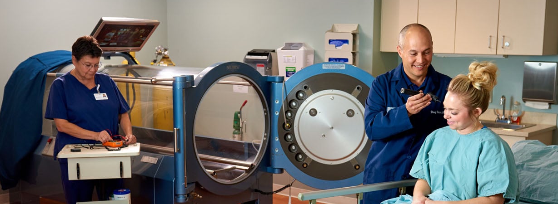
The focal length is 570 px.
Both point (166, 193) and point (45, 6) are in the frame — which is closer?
point (166, 193)

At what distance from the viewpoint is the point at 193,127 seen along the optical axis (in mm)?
3200

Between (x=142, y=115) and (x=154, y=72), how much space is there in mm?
329

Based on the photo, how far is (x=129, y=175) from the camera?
319 cm

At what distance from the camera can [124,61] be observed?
475 centimetres

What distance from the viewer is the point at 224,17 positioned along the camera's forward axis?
564cm

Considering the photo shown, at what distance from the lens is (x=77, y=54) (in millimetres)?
3328

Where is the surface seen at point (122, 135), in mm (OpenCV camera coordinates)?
(-1049, 224, 3840)

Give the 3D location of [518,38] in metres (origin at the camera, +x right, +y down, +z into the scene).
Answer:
(1.75, -0.47, 4.05)

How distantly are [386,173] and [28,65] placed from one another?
3141 mm

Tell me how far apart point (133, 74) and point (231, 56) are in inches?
65.4

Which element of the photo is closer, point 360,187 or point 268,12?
point 360,187

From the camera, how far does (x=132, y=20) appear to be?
425 centimetres

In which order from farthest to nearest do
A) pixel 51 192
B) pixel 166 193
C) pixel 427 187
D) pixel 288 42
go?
pixel 288 42 > pixel 51 192 > pixel 166 193 > pixel 427 187

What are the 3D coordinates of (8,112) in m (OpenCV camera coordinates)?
(-2.03, 0.08, 4.36)

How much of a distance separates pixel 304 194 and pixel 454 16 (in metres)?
2.72

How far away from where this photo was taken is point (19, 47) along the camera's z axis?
4842 mm

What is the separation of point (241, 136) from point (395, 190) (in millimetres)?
1511

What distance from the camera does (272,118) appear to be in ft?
12.0

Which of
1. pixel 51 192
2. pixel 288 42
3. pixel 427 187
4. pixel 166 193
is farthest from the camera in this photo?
pixel 288 42

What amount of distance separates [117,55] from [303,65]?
61.3 inches

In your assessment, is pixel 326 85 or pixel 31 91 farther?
pixel 31 91

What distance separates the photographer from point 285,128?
3.59 m
